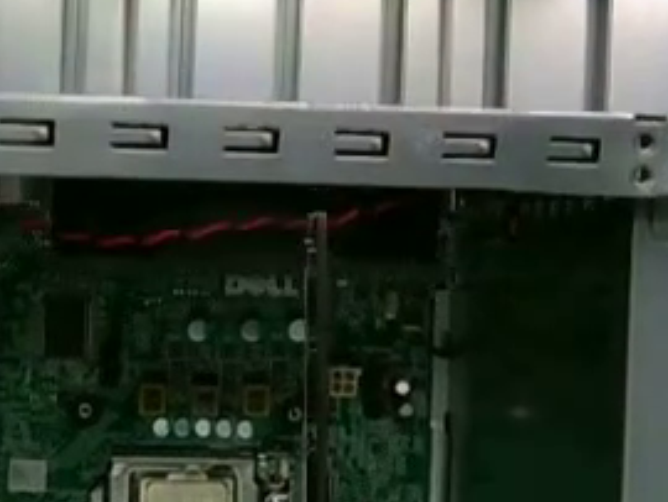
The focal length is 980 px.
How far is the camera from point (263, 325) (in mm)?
353

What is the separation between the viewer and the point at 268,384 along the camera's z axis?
35.4cm

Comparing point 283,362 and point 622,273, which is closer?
point 622,273

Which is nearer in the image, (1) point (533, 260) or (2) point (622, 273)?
(2) point (622, 273)

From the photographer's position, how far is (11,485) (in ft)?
1.120

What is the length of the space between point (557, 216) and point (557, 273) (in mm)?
15

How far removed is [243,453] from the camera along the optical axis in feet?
1.147

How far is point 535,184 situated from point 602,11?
0.673 feet

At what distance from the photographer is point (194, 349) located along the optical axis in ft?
1.149

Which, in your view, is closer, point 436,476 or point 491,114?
point 491,114

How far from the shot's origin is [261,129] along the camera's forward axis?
19.5 cm

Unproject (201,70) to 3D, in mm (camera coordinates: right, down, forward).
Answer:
(-49, -67, 360)

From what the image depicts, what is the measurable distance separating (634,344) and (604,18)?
19.8 cm

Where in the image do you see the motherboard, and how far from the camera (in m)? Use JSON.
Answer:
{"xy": [87, 354], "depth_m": 0.345}

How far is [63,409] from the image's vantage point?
1.129 feet

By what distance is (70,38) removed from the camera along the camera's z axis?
353mm

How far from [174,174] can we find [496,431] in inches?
6.50

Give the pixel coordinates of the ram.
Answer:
(312, 379)

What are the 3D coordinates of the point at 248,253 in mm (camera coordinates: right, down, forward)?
(-31, 1, 350)
